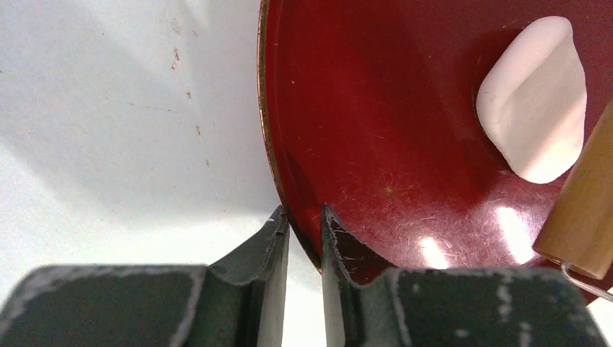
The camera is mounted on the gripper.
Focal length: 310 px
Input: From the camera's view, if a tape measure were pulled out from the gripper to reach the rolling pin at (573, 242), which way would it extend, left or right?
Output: right
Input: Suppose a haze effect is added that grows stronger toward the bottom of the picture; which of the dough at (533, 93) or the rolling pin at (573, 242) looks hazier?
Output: the rolling pin
